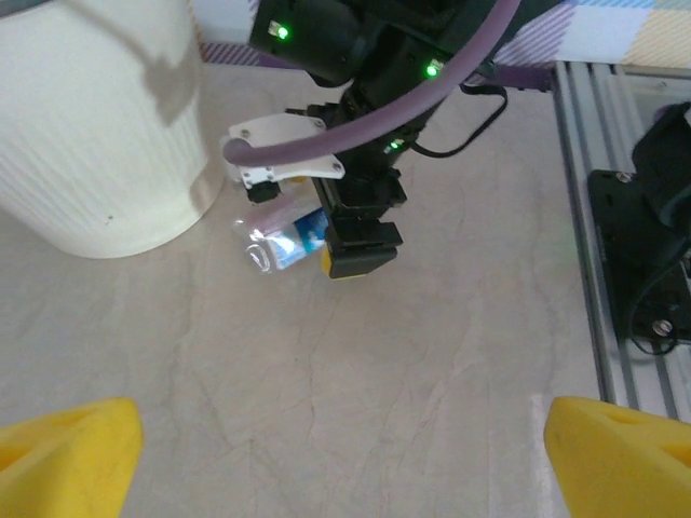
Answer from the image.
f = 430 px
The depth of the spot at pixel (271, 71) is 59.2 centimetres.
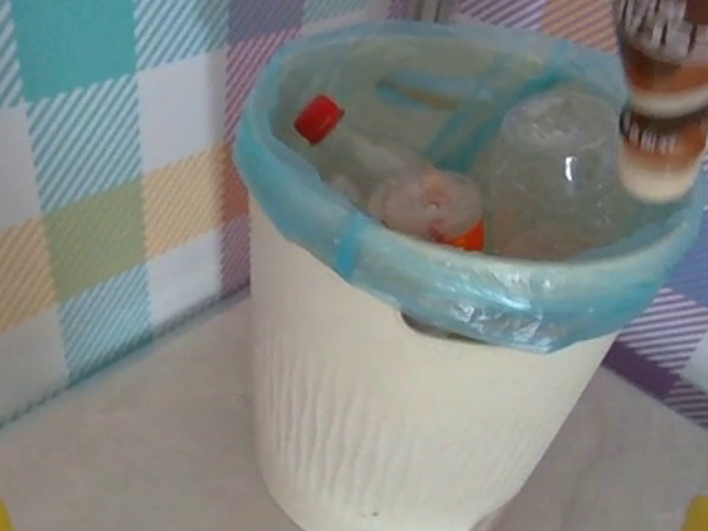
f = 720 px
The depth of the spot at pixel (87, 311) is 59.9 centimetres.
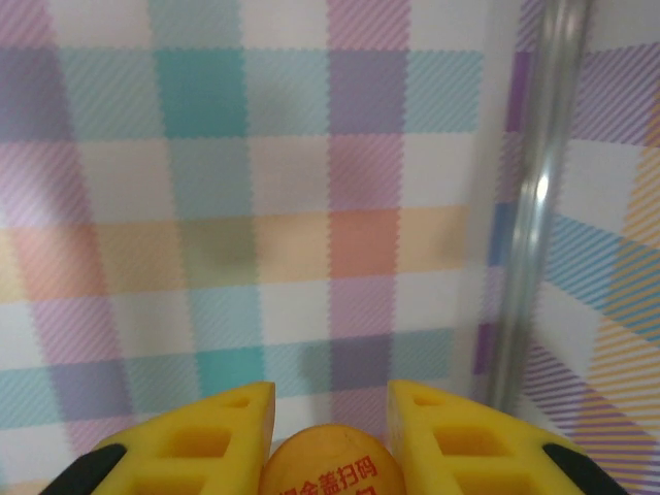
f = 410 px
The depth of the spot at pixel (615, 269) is 41.3 centimetres.
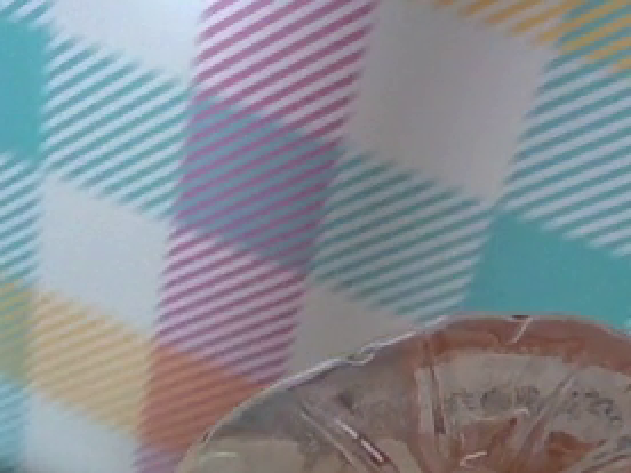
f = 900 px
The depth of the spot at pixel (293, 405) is 9.8 centimetres.
